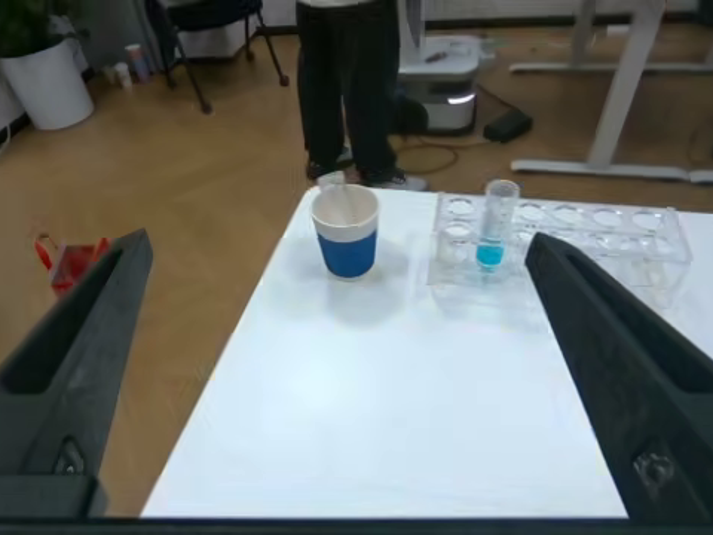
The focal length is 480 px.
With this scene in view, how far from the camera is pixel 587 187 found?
6.036 ft

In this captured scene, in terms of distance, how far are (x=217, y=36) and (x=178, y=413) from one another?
252.2 centimetres

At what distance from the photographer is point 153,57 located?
9.563 ft

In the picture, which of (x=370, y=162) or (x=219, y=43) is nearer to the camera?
(x=370, y=162)

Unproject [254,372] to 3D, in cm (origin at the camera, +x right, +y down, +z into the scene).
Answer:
(-10.5, 10.7, 48.4)

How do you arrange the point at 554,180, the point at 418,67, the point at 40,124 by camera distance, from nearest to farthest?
the point at 554,180 < the point at 418,67 < the point at 40,124

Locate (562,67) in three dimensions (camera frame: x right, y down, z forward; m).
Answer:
(1.033, -1.013, 2.545)

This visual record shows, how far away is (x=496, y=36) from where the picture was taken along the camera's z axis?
117.37 inches

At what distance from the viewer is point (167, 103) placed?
2.627 m

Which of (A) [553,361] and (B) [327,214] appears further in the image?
(B) [327,214]

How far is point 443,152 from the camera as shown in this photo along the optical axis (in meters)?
2.073

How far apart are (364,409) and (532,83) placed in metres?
2.423

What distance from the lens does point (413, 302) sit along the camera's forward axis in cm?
54.3

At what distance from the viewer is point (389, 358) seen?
492 millimetres

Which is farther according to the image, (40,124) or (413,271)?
(40,124)

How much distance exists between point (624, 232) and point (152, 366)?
123.4 centimetres

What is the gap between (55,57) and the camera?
7.546 feet

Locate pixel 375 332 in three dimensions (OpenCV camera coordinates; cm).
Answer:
(1.8, 6.9, 51.6)

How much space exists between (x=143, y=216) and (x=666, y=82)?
2451 millimetres

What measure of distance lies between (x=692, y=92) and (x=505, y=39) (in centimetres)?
104.7

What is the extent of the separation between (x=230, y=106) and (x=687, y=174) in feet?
6.719

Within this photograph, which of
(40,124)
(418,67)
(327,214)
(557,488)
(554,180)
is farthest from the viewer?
(40,124)

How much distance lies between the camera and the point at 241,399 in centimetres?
46.3
